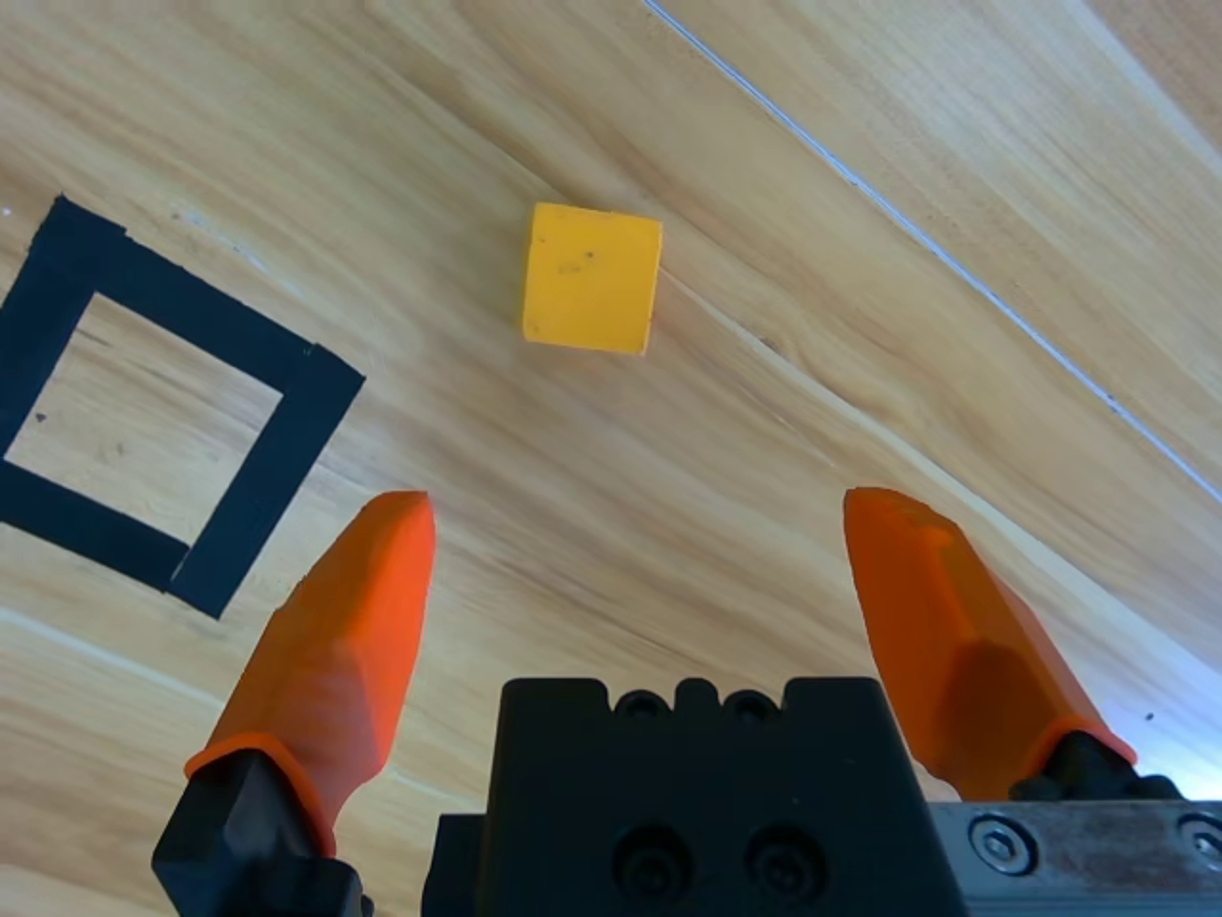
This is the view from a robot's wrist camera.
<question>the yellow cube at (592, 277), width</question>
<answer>Around 4.0 cm, I'd say.</answer>
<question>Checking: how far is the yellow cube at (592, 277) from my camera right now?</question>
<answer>The camera is 22.2 cm from the yellow cube at (592, 277).</answer>
